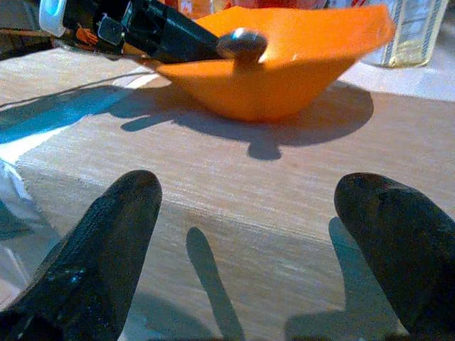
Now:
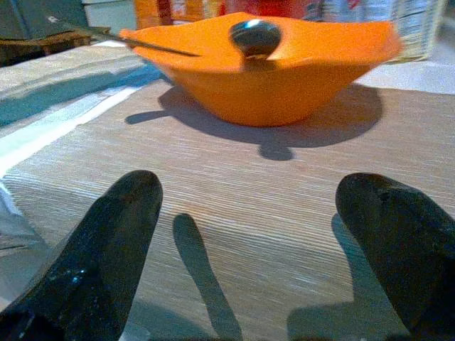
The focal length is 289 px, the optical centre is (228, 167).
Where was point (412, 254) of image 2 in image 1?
on the gripper
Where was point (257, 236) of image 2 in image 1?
[248, 224]
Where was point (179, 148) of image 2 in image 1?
[180, 141]
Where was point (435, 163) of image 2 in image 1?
[420, 165]
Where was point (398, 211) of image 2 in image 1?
on the gripper
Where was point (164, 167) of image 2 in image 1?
[166, 159]
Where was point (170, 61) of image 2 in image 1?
moved
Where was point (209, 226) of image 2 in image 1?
[205, 214]
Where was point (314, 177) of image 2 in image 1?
[305, 174]
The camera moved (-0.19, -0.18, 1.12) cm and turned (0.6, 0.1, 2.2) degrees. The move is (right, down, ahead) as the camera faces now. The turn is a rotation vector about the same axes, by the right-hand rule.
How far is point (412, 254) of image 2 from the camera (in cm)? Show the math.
In image 1: it moves with the camera, so can't triangulate
Estimated depth ≈ 6.7 cm
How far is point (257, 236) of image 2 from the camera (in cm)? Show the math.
In image 1: (248, 224)
Lens distortion: small
Corrected for the turn = (248, 224) rotated by (-0.6, -0.1, -2.2) degrees = (250, 226)
Disparity in y = 226 − 236 = -10 px
Pixels from centre = 226 − 167 = 59 px
Depth = (focal length × move down − pixels from centre × move ahead) ÷ disparity = (289 × (-0.18) − 59 × 1.12) ÷ (-10) = (-52.02 − 66.08) ÷ (-10) = -118.1 ÷ (-10) = 11.8 cm
